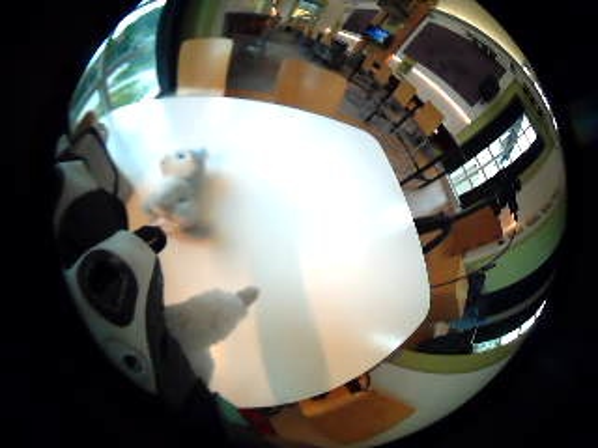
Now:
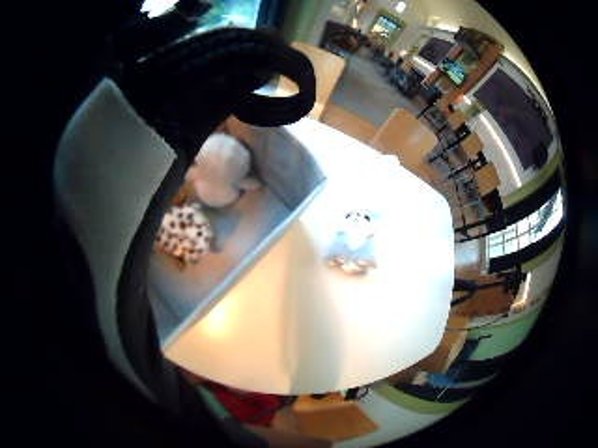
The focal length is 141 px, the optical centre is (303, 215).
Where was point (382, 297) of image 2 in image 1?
[264, 261]
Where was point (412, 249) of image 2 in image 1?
[309, 183]
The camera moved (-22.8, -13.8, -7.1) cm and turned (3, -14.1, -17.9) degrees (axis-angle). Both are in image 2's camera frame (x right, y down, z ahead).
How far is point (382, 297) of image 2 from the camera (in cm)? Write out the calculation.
In image 1: (264, 261)
Lens distortion: too large to triangulate
Depth ≈ 29.4 cm
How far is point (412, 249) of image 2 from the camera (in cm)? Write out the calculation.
In image 1: (309, 183)
Lens distortion: too large to triangulate
Depth ≈ 35.6 cm
